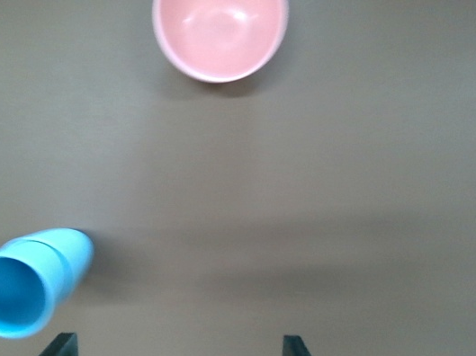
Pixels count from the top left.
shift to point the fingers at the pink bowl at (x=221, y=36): right 3.1 cm; up 24.0 cm
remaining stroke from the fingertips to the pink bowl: 26.6 cm
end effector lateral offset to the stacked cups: left 18.7 cm
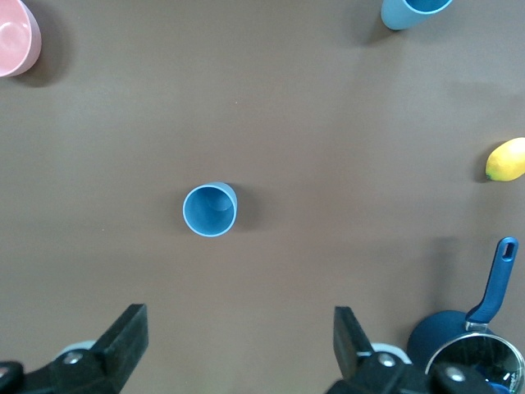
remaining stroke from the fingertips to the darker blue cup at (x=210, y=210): 40.0 cm
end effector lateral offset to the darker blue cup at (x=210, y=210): left 8.1 cm
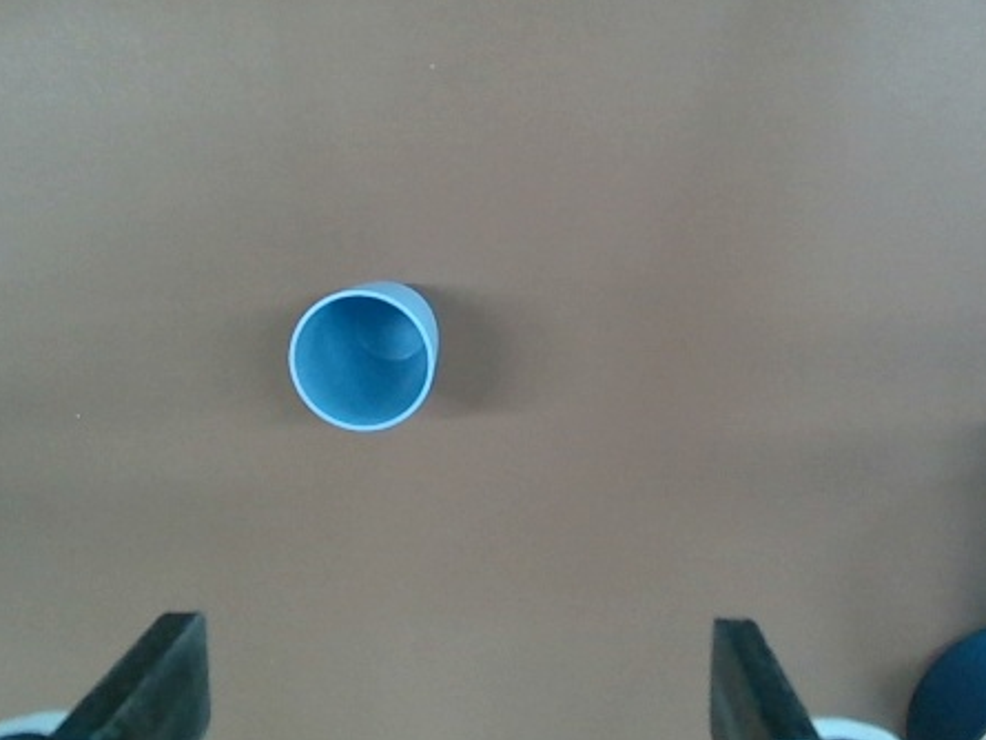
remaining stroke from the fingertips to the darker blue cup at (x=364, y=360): 39.5 cm
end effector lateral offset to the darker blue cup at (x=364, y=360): left 8.9 cm
